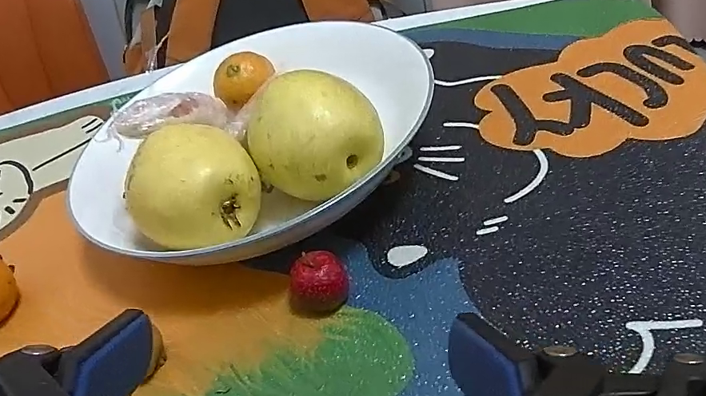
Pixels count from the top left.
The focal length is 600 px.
Side to side, the width of the fruit at column 190, row 192 is about 6.2 centimetres.
Measured from the camera, the white bowl at column 381, row 61 is 33.2 centimetres away.
Measured from the camera, the fruit at column 190, row 192 is 24.5 centimetres away.
